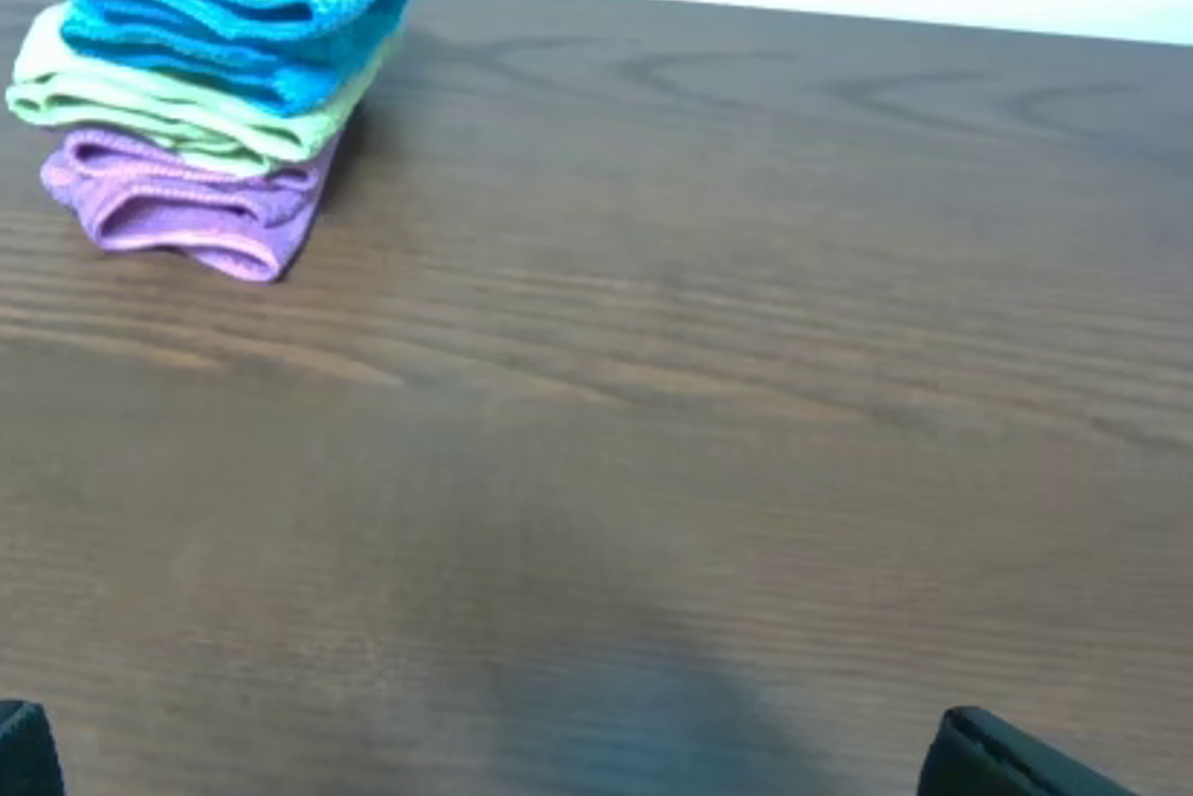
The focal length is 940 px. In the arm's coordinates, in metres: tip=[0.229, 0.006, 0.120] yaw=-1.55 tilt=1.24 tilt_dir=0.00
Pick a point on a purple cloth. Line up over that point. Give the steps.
Purple cloth: pixel (157, 204)
Going straight down, the gripper lands: below the picture
Offset right in the picture ≈ -0.118 m
Offset up in the picture ≈ 0.261 m
Picture right, in the arm's axes = (cos(yaw), sin(yaw)) = (cos(-1.55), sin(-1.55)) = (0.021, -1.000)
Picture up, in the arm's axes = (-sin(yaw), cos(yaw)) = (1.000, 0.021)
Move = offset right × picture right + offset up × picture up = -0.118 × (0.021, -1.000) + 0.261 × (1.000, 0.021) = (0.259, 0.123) m
Goal = tip + move = (0.229, 0.006) + (0.259, 0.123) = (0.488, 0.129) m
Length of the move = √(0.259² + 0.123²) = 0.287 m
Lined up to begin with (within 0.02 m)? 0.287 ≥ 0.02, so no
